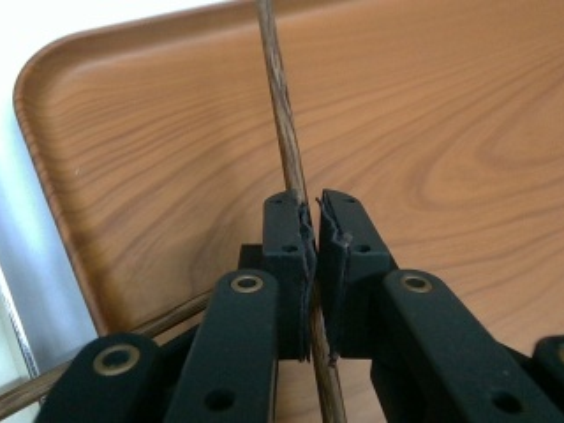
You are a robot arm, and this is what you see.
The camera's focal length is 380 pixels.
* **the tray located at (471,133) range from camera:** 18.4 cm
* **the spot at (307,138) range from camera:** 16.3 cm
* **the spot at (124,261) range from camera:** 12.6 cm
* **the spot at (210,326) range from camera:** 6.1 cm
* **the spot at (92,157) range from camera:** 14.0 cm
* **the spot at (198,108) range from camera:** 15.9 cm
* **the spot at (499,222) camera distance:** 16.4 cm
